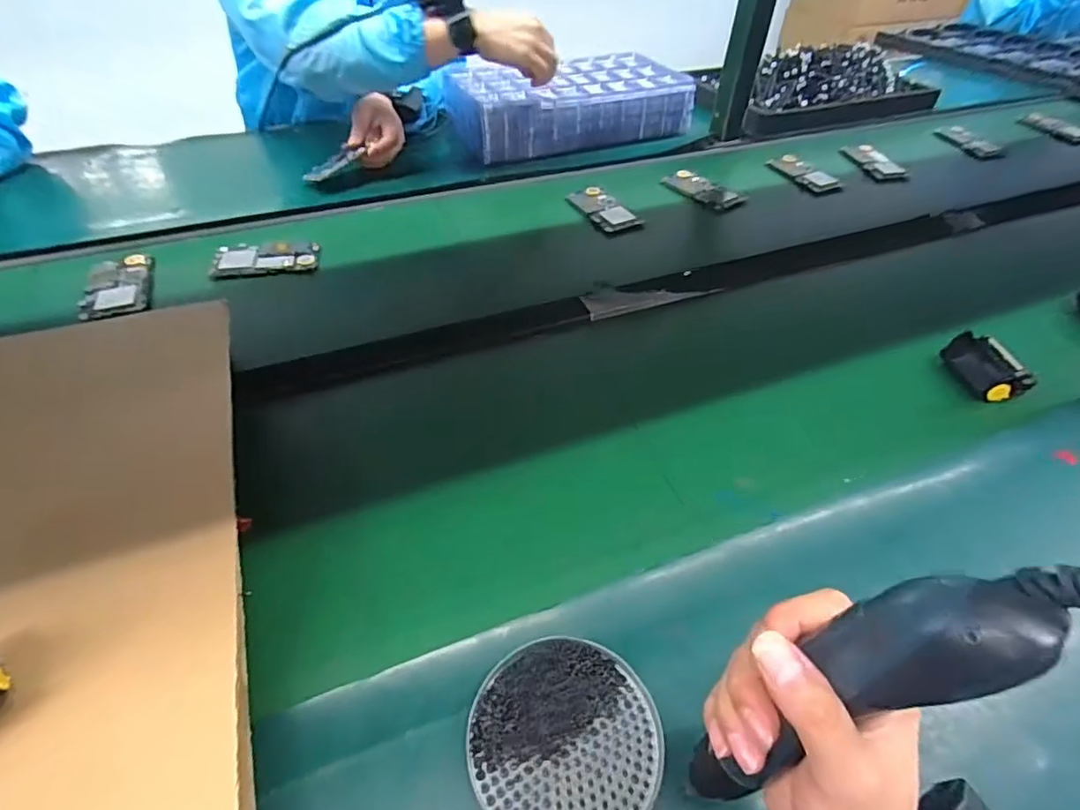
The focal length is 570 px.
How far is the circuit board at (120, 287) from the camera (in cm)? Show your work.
Opposite edges: (78, 301), (151, 301)
True span ≈ 8.4 cm
Span in the image = 151 - 78 = 73 px
Depth = focal length * true span / span in the image = 570 * 8.4 / 73 = 65.6 cm
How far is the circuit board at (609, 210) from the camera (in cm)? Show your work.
Opposite edges: (566, 197), (643, 224)
True span ≈ 11.8 cm
Span in the image = sqrt((643 - 566)^2 + (224 - 197)^2) = 82 px
Depth = focal length * true span / span in the image = 570 * 11.8 / 82 = 82.0 cm
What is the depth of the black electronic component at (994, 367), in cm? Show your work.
Opposite edges: (955, 336), (1015, 397)
True span ≈ 8.8 cm
Span in the image = sqrt((1015 - 955)^2 + (397 - 336)^2) = 86 px
Depth = focal length * true span / span in the image = 570 * 8.8 / 86 = 58.3 cm
